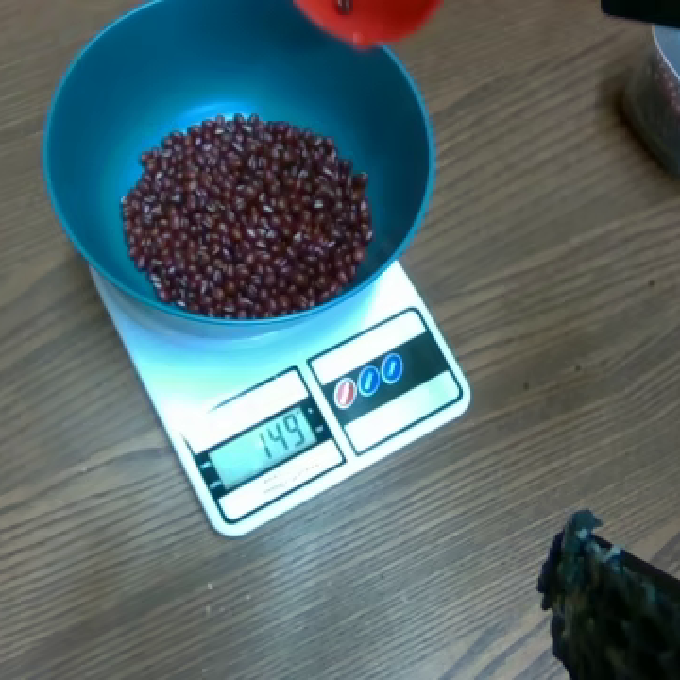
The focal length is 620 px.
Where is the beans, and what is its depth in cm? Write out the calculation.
Position in the image: (248, 212)
Endpoints: (124, 226), (371, 207)
Size in pixels = √((371 - 124)² + (226 - 207)²) = 248 px
True size ≈ 12.7 cm
Distance from the camera = focal length · true size / size in pixels = 620 · 12.7 / 248 = 31.8 cm
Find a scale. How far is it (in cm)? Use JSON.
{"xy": [301, 405], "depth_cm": 31.9}
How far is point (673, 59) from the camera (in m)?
0.337
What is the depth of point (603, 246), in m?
0.377
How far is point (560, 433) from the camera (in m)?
0.341
